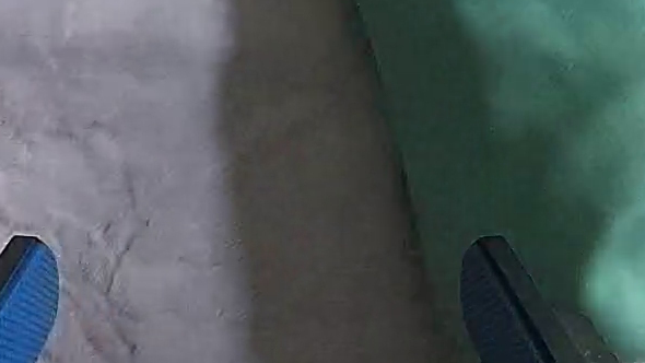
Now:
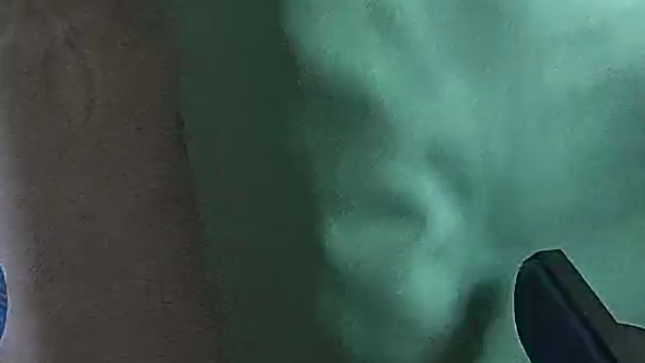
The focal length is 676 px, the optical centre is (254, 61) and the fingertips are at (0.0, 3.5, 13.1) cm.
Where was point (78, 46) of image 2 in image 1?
[318, 127]
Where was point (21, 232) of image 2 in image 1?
[280, 283]
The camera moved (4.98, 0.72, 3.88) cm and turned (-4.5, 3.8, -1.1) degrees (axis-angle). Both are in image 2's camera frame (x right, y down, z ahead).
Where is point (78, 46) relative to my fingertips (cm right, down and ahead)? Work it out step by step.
Match in image 1: (318, 127)
Lens distortion: small
With the camera's turn undone = (318, 127) rotated by (4.5, -3.8, 1.1) degrees = (272, 74)
Shift in x = 272 - 78 = 194 px
Pixels from centre = 272 - 254 = 18 px
Depth = (focal length × move right - pixels from centre × move ahead) / shift = (676 × 4.98 - 18 × 3.88) / 194 = (3366.48 - 69.84) / 194 = 3296.64 / 194 = 17.0 cm
Right of the camera = (x - centre x) × depth / focal length = (78 - 254) × 17.0 / 676 = -4.4 cm
Down from the camera = (y - centre y) × depth / focal length = (46 - 61) × 17.0 / 676 = -0.4 cm
From the fingertips = (right, down, depth) - fingertips = (-4.4, -0.4, 17.0) - (0.0, 3.5, 13.1) = (-4.4, -3.9, 3.9) cm
Between the fingers? no
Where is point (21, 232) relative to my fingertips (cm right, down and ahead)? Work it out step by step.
Match in image 1: (280, 283)
Lens distortion: too large to triangulate
Estimated depth ≈ 15.1 cm
Right of the camera ≈ -5.6 cm
Down from the camera ≈ 4.1 cm
From the fingertips = (right, down, depth) - fingertips = (-5.6, 4.1, 15.1) - (0.0, 3.5, 13.1) = (-5.6, 0.6, 2.0) cm
Between the fingers? no
